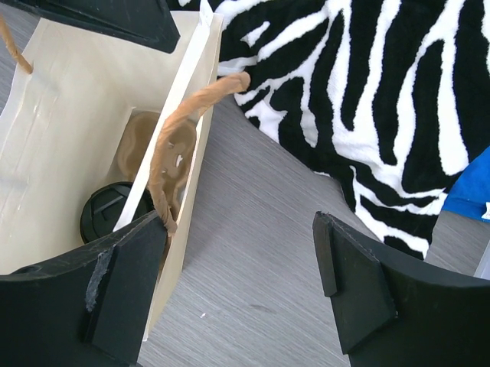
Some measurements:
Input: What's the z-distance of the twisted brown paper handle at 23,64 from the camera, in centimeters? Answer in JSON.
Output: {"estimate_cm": 18.0}
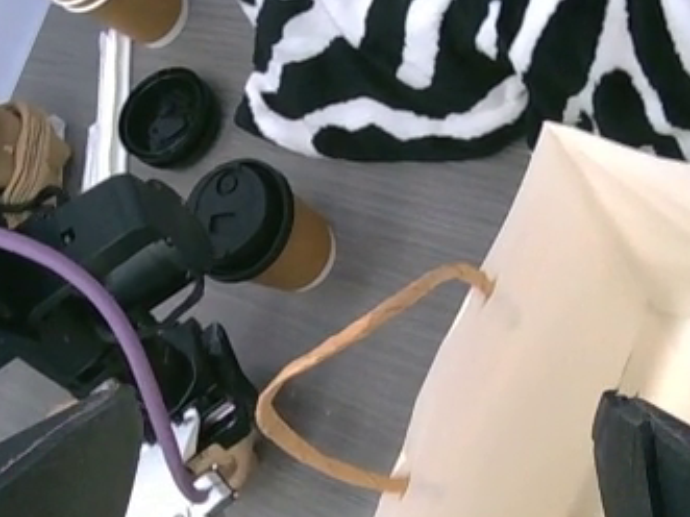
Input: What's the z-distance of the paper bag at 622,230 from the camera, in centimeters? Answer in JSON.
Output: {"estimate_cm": 37.2}
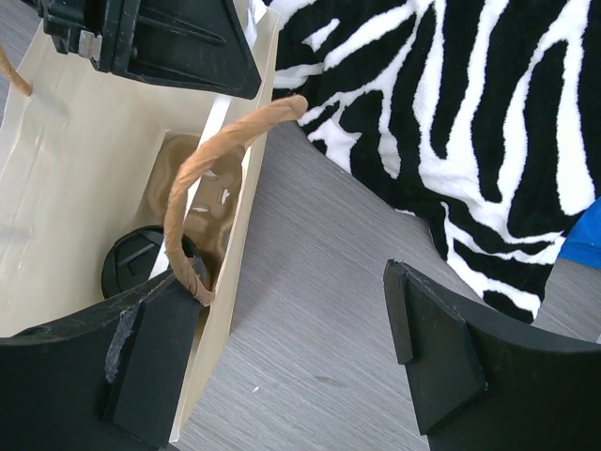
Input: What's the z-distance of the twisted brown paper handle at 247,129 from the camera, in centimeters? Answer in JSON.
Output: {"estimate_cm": 9.3}
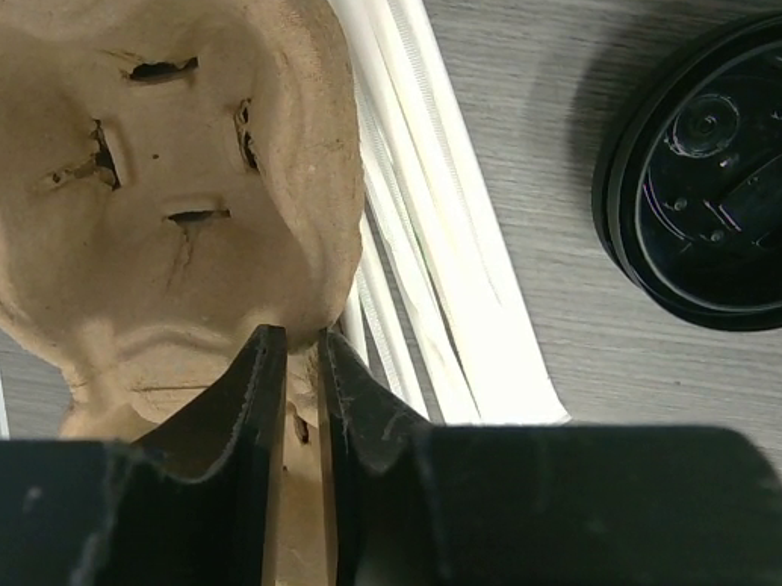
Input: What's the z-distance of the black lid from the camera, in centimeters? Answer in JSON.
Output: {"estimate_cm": 17.7}
